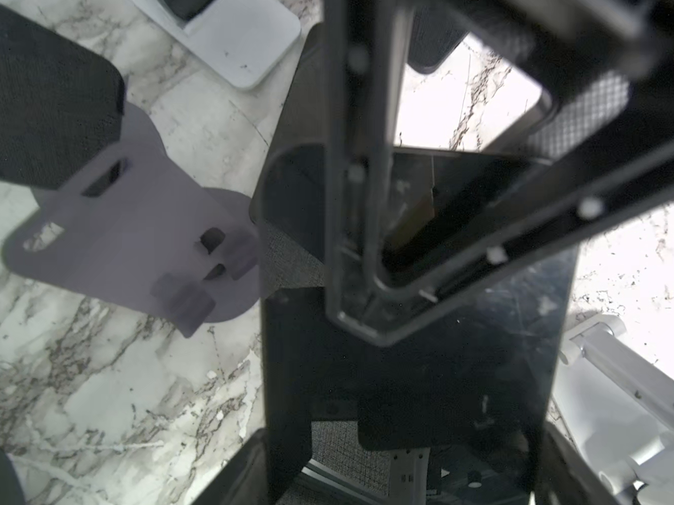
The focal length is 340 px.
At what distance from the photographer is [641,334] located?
20.6 cm

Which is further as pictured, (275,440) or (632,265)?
(632,265)

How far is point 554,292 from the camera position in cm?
7.2

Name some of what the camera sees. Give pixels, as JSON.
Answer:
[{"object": "phone", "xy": [420, 361]}]

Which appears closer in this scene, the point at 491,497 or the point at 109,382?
the point at 491,497

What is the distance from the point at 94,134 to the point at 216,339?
123 millimetres

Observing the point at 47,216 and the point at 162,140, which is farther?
the point at 162,140

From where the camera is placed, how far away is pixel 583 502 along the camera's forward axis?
5.8cm

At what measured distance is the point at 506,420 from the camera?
0.080 m

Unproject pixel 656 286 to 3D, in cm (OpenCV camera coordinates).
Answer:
(23.1, 2.3, 21.0)

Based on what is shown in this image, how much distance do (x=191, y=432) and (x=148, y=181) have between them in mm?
152

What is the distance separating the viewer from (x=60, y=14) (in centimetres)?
27.3

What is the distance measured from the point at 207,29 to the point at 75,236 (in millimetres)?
183

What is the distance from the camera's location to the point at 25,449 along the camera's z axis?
0.231m

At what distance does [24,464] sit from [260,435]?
22.3 centimetres

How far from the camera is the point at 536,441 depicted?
8.0cm

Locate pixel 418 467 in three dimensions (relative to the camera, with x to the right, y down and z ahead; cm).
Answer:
(2.1, 5.2, 8.5)

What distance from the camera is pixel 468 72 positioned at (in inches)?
9.60
